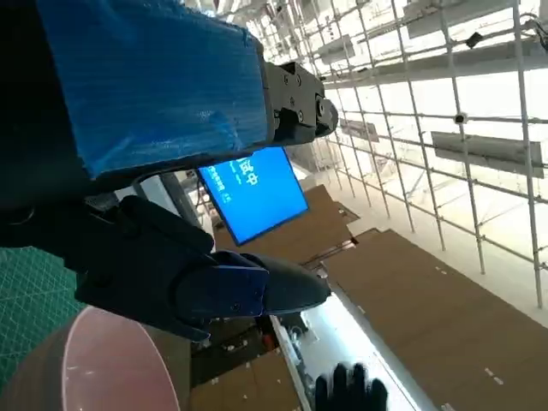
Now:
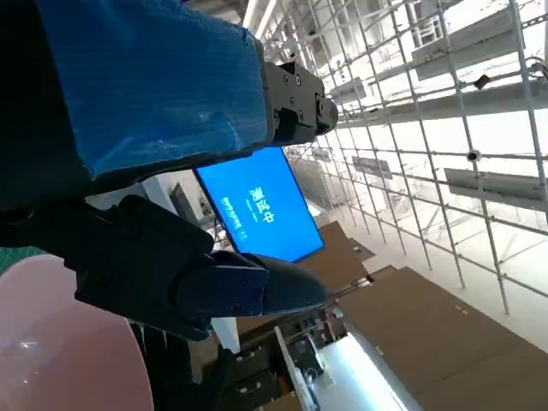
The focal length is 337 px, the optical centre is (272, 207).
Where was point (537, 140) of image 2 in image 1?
[524, 103]
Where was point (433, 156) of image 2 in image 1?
[420, 118]
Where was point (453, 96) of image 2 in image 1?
[444, 55]
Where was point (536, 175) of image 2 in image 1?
[520, 138]
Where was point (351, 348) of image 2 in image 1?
[334, 308]
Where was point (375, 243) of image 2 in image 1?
[360, 206]
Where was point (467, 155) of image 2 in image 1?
[454, 117]
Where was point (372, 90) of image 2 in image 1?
[362, 48]
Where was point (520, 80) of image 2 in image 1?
[512, 38]
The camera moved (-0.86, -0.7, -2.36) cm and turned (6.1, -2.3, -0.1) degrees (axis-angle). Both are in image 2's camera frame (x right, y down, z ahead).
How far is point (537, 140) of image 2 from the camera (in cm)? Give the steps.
Same point in image 1: (524, 103)
Lens distortion: small
Without the rotation = (524, 103) rotated by (-6.1, 2.3, 0.1) degrees = (539, 139)
Disparity in x = 539 - 537 = 2 px, too small to triangulate
Estimated depth ≈ 232.5 cm
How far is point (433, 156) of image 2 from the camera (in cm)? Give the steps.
Same point in image 1: (420, 118)
Lens distortion: small
Without the rotation = (420, 118) rotated by (-6.1, 2.3, 0.1) degrees = (433, 154)
Disparity in y = 154 - 156 = -2 px, too small to triangulate
Estimated depth ≈ 353.7 cm
